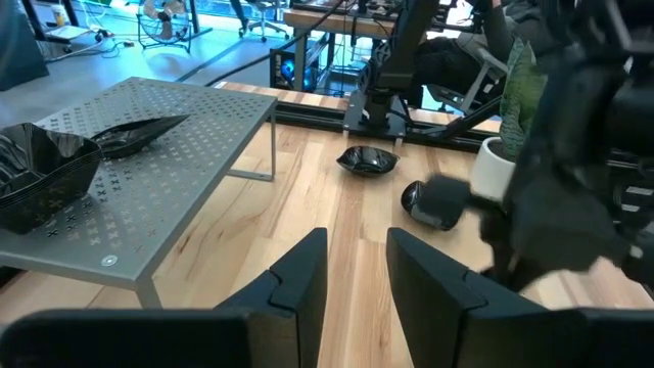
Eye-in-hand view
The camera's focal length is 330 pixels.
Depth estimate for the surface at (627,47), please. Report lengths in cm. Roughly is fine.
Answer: 19 cm.
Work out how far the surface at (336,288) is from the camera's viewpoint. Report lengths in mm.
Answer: 374 mm.
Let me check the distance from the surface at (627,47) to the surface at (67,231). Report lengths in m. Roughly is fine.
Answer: 0.37 m.
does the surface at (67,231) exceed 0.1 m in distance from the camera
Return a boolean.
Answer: True
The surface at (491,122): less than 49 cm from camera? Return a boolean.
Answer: False
